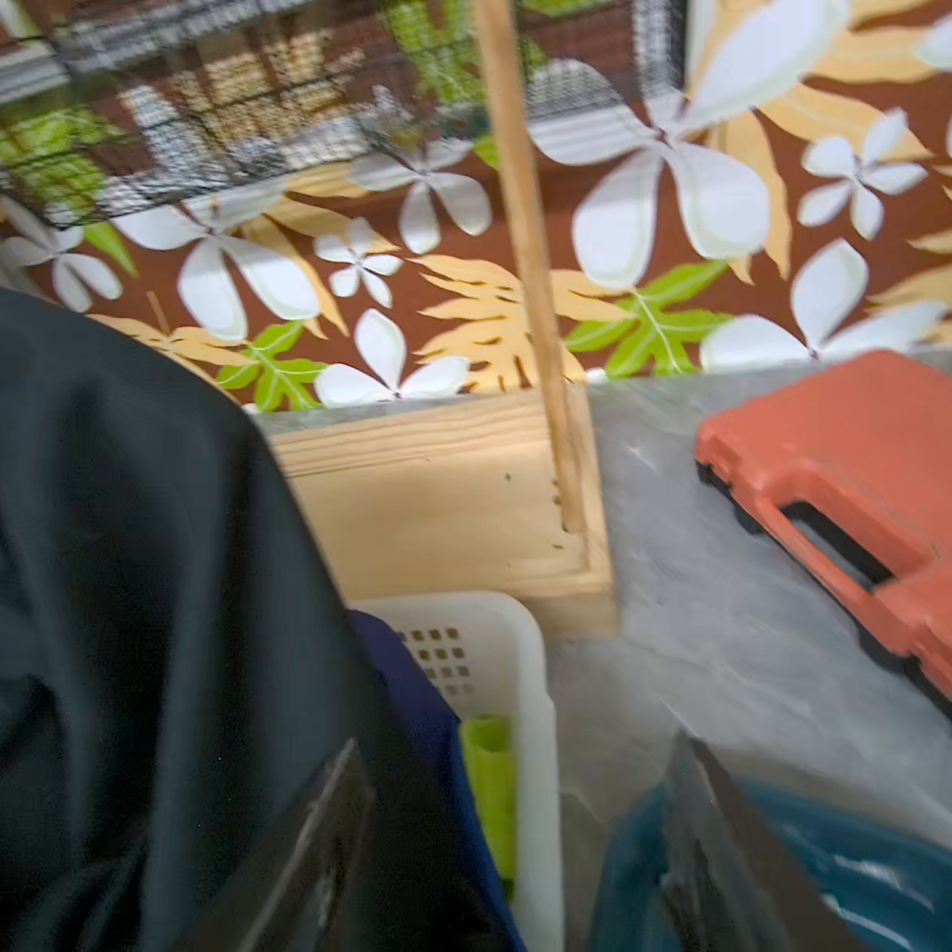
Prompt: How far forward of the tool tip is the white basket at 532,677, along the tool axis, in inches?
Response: The white basket at 532,677 lies ahead of the gripper tips, along the gripper axis, by 5.0 inches.

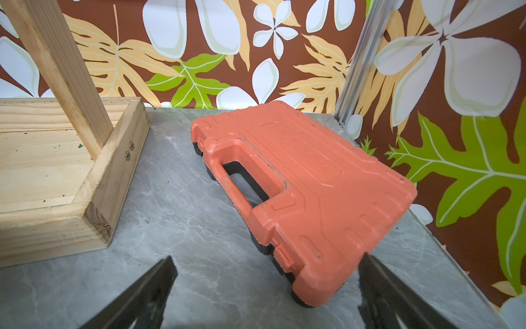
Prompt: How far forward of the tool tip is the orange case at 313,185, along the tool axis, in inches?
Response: The orange case at 313,185 lies ahead of the gripper tips, along the gripper axis, by 4.3 inches.

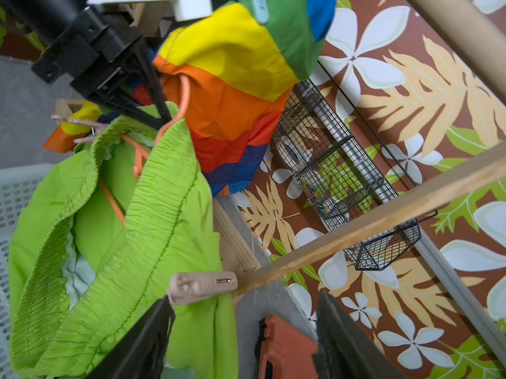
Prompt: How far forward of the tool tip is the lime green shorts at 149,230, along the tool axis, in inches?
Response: The lime green shorts at 149,230 lies ahead of the gripper tips, along the gripper axis, by 3.8 inches.

